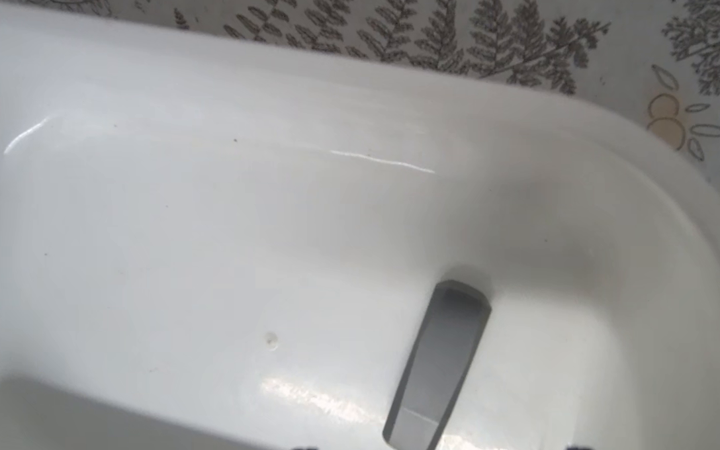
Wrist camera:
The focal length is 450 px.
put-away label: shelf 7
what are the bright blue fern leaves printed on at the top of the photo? the ferns are brownish gray, not blue
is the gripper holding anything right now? no, it doesn't look like it's holding anything.
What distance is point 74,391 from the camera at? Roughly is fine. It's about 193 mm away.
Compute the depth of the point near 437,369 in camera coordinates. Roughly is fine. The point near 437,369 sits about 142 mm away.
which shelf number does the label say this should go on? the label says shelf 7.
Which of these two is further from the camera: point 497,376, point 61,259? It would be point 61,259.
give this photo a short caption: gray object in a white basin
